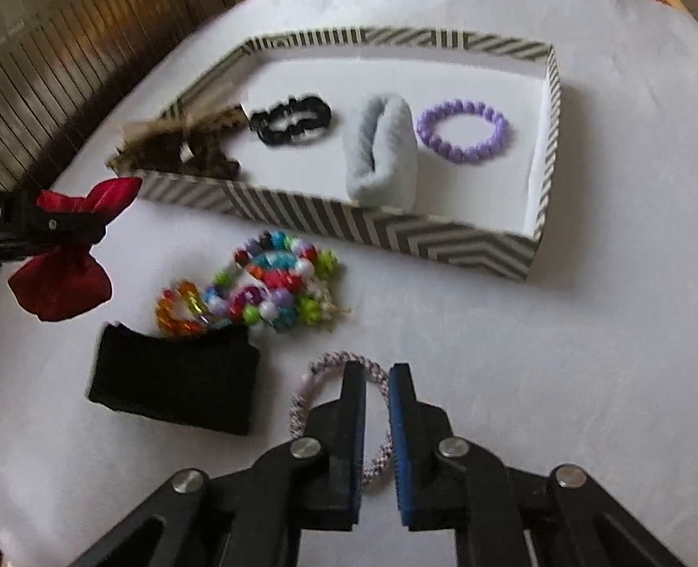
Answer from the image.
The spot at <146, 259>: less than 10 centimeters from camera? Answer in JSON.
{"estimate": false}
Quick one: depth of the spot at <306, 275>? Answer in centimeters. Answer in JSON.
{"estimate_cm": 18.8}
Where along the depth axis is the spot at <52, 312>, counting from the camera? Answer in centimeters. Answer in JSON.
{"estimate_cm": 15.0}
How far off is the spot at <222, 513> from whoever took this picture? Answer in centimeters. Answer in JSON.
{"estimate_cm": 6.4}
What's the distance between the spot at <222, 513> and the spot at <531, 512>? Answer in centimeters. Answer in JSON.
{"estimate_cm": 6.2}
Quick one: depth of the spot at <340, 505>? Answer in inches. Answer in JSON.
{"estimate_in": 2.6}
